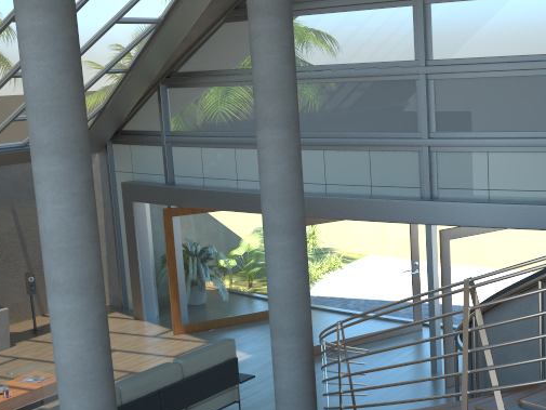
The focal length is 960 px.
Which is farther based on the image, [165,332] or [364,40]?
[165,332]

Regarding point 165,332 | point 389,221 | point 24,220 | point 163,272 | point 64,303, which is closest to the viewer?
point 64,303

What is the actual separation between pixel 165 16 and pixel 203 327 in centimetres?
494

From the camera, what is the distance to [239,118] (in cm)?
1394

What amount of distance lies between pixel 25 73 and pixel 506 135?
253 inches

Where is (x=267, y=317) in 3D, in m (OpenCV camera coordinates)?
(-0.08, 1.82, 15.53)

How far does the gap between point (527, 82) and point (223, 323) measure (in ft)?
21.6

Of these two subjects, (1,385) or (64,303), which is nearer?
(64,303)

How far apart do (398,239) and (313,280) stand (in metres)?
1.51

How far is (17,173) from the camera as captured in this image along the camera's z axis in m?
16.5

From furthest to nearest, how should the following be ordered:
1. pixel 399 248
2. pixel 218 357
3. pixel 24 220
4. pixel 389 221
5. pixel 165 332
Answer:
pixel 24 220
pixel 165 332
pixel 399 248
pixel 389 221
pixel 218 357

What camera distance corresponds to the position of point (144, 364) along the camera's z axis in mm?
13603

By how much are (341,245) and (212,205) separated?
2064mm

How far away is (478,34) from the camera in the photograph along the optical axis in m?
11.2

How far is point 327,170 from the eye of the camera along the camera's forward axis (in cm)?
1292

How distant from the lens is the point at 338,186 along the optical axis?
42.1 ft

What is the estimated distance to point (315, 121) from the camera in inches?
509

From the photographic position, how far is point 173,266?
1486cm

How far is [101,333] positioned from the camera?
262 inches

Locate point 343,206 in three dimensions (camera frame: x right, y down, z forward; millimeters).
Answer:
(915, 14, 12450)

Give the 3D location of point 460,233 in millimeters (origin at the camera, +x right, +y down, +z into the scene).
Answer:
(2258, 337, 11430)

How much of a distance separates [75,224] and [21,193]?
10429mm

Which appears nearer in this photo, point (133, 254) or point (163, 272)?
point (133, 254)
